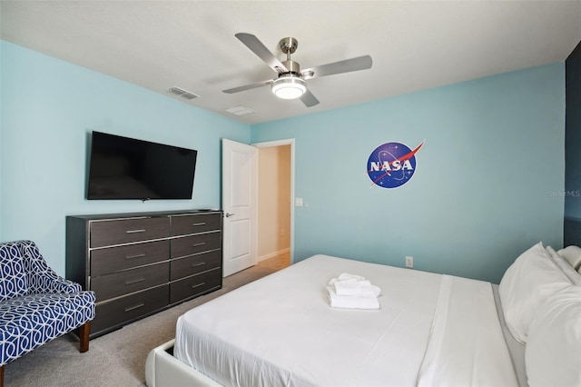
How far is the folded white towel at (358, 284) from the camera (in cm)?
171.6
